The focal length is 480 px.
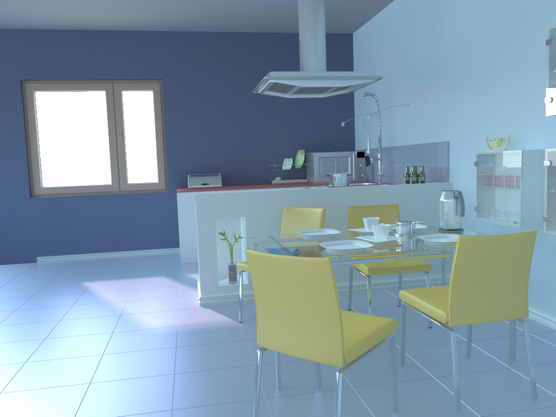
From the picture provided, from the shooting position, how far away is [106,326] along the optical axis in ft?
10.1

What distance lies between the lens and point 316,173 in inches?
213

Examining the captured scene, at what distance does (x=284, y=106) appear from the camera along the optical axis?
5.66 m

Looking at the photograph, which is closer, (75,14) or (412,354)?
(412,354)

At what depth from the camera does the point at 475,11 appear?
3.33 meters

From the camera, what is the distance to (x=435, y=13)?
386cm

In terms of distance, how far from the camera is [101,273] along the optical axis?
15.2 feet

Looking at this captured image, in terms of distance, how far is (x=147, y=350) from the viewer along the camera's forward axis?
2640 millimetres

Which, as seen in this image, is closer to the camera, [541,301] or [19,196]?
[541,301]

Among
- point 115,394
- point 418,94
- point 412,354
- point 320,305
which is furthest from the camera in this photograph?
point 418,94

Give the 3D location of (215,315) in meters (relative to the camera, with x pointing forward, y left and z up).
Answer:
(3.21, 0.42, -0.71)

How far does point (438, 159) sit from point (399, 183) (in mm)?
775

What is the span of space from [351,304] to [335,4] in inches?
116

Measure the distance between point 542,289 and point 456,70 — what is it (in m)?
1.71

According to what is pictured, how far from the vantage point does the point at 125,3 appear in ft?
14.5

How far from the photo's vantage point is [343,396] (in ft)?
6.72

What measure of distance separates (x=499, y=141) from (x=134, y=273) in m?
3.33

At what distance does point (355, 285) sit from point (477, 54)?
1857mm

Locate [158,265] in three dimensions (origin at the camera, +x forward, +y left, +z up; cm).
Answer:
(493, 122, -58)

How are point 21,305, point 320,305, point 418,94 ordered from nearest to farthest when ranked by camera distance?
1. point 320,305
2. point 21,305
3. point 418,94

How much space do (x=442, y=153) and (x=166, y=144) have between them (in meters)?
3.05

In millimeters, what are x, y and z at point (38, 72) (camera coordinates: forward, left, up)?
(5145, 2556, 1453)

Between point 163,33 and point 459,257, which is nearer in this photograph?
point 459,257
